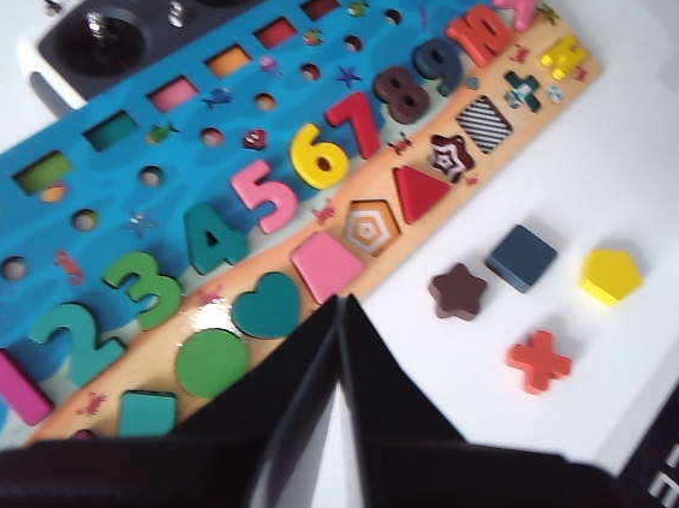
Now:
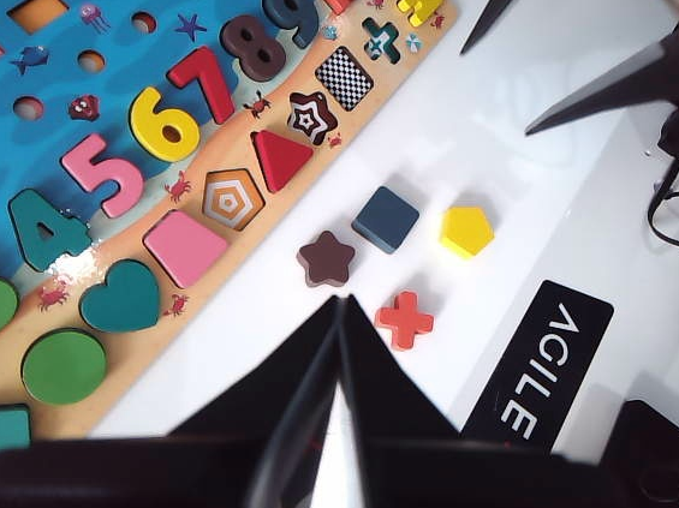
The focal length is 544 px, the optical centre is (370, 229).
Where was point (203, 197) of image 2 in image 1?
[345, 223]
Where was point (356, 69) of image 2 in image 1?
[496, 116]
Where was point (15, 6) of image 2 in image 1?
[210, 57]
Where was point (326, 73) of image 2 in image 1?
[466, 119]
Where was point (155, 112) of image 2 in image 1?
[312, 145]
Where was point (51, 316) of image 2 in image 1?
[206, 315]
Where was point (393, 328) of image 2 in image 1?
[526, 366]
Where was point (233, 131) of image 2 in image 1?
[377, 166]
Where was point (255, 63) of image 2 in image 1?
[401, 107]
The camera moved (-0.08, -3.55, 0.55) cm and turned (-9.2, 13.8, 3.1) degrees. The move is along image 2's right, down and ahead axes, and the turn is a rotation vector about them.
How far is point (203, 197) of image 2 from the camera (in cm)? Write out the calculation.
In image 1: (345, 223)
Lens distortion: small
Without the rotation = (345, 223) rotated by (9.2, -13.8, -3.1) degrees = (205, 137)
Shift in y = 137 - 197 = -60 px
Pixels from centre = 137 - 229 = -92 px
Depth = (focal length * move down - pixels from centre * move ahead) / shift = (544 * (-3.55) - (-92) * 0.55) / (-60) = (-1931.2 - (-50.6)) / (-60) = -1880.6 / (-60) = 31.3 cm
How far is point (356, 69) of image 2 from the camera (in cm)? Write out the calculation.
In image 1: (496, 116)
Lens distortion: small
Without the rotation = (496, 116) rotated by (9.2, -13.8, -3.1) degrees = (357, 21)
Shift in y = 21 - 69 = -48 px
Pixels from centre = 21 - 229 = -208 px
Depth = (focal length * move down - pixels from centre * move ahead) / shift = (544 * (-3.55) - (-208) * 0.55) / (-48) = (-1931.2 - (-114.4)) / (-48) = -1816.8 / (-48) = 37.9 cm
